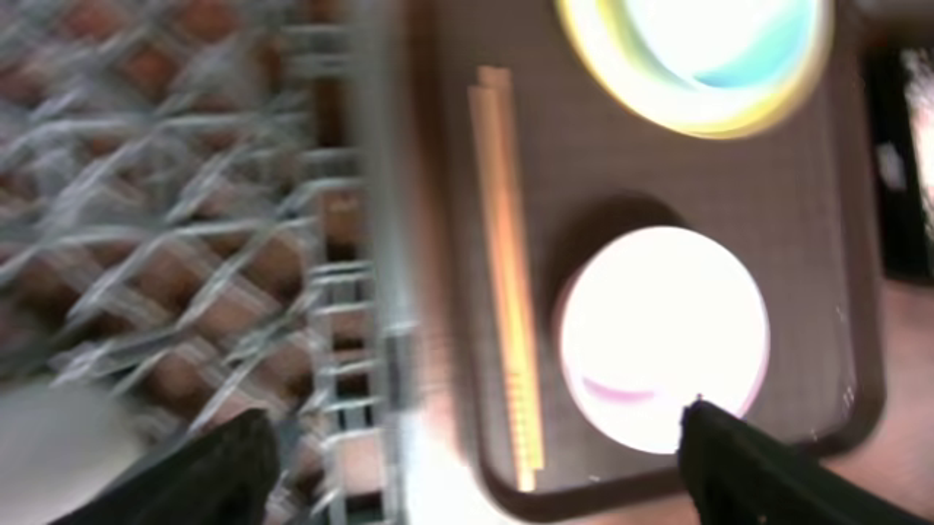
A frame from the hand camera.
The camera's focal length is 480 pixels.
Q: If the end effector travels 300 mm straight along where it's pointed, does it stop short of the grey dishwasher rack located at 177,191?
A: no
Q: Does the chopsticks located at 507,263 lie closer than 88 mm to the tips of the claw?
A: no
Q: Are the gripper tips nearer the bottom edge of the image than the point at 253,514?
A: no
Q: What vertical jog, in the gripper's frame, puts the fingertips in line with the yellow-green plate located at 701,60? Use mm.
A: up 56
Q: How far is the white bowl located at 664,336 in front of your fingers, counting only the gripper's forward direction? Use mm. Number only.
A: 175
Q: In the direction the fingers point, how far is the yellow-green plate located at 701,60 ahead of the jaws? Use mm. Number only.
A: 264
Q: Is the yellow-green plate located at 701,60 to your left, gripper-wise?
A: no
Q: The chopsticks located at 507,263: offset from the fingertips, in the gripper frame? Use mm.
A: right 22 / down 51 / forward 181
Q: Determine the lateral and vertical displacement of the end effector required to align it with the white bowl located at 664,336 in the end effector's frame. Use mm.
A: right 122 / down 99
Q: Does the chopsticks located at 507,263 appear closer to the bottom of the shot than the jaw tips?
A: no
